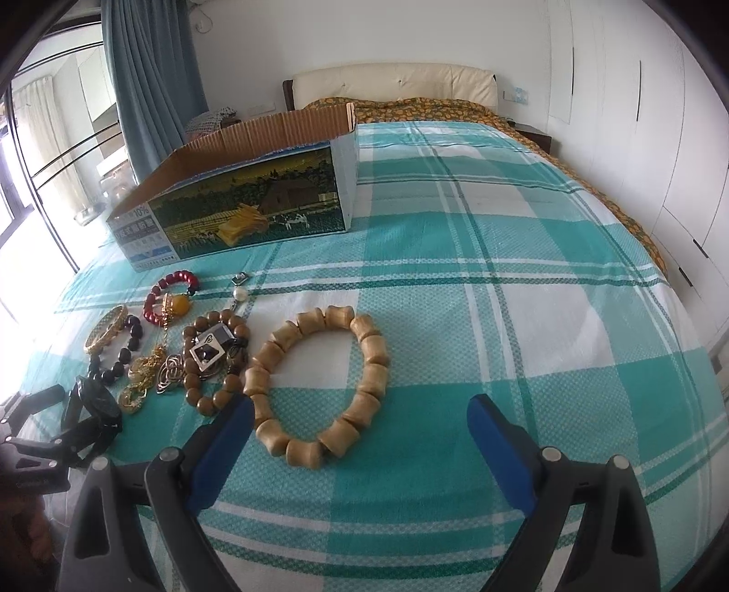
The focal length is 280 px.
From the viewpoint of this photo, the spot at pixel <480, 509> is 9.3 cm away.
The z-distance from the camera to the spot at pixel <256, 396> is 13.2 cm.
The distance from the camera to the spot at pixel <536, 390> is 12.6 cm.
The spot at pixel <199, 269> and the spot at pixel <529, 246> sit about 30.2 cm from each other.
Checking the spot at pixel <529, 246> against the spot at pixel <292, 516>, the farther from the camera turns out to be the spot at pixel <529, 246>.
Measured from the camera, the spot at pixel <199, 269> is 23.8 cm away.
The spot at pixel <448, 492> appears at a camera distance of 10.2 cm.
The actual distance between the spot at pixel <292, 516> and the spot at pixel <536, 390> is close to 13.9 cm.
